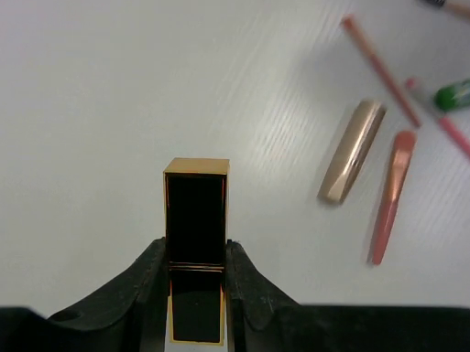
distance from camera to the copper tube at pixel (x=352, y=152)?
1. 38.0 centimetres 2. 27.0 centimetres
2.
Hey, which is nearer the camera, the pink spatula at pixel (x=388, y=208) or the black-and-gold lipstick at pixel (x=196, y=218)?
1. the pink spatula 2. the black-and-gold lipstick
2.
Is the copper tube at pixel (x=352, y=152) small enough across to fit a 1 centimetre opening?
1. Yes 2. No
2.
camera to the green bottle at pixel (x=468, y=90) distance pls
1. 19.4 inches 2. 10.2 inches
2.
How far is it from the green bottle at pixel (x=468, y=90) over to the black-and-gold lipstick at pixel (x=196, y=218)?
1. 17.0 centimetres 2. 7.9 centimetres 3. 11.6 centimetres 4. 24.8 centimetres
4.
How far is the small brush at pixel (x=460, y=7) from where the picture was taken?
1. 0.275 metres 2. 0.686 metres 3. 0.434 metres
1.
